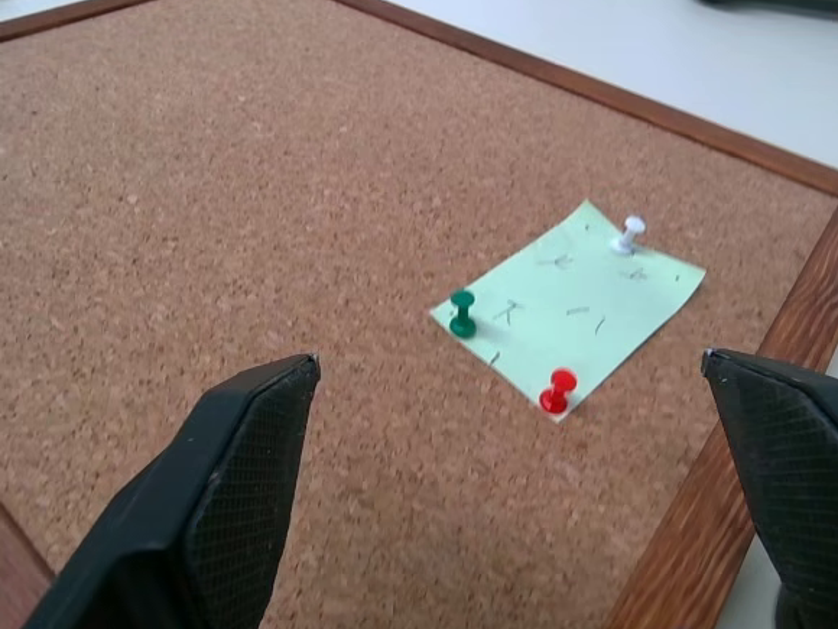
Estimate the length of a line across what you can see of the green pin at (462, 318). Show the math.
Actual size ~ 1.4 cm
Opposite edges: (461, 289), (463, 337)
Size in the image = sqrt((463 - 461)**2 + (337 - 289)**2) = 48 px
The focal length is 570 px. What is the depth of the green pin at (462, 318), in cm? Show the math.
Depth = focal length * actual size / size in the image = 570 * 1.4 / 48 = 16.6 cm
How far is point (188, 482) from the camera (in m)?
0.063
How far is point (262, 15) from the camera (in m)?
0.308
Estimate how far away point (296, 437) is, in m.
0.093
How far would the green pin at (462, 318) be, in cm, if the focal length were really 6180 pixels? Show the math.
Depth = focal length * actual size / size in the image = 6180 * 1.4 / 48 = 180.2 cm
